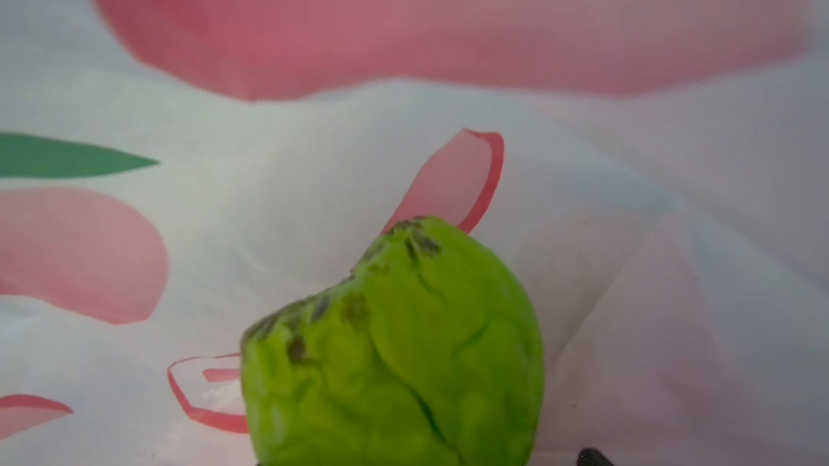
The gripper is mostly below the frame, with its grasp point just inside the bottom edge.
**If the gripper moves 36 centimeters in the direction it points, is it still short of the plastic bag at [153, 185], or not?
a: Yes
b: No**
b

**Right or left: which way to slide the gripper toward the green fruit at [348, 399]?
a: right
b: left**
b

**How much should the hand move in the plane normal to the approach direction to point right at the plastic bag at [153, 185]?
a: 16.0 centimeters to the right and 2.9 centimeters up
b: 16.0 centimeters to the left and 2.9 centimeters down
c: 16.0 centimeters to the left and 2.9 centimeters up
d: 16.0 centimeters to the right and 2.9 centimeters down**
c

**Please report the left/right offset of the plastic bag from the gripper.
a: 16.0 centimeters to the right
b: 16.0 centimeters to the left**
b

